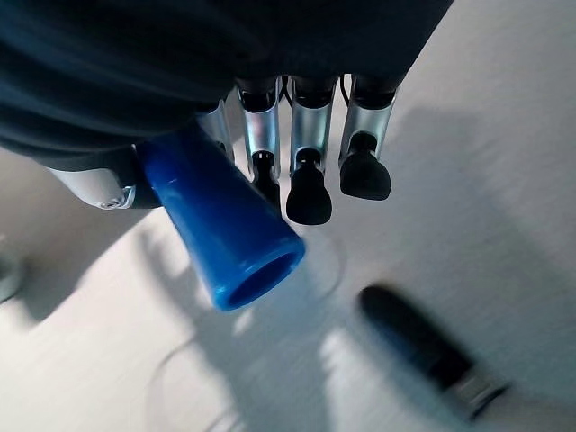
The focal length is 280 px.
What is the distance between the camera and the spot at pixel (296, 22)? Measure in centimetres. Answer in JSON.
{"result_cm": 6.3}

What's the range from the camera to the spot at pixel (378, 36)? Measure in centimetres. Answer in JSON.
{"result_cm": 7.1}

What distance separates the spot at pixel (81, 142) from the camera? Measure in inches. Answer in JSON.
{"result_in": 2.7}

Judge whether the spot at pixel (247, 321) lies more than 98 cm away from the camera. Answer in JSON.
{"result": false}

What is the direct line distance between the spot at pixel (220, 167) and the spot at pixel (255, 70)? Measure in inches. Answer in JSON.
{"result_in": 1.3}

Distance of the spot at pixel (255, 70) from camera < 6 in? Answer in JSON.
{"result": true}

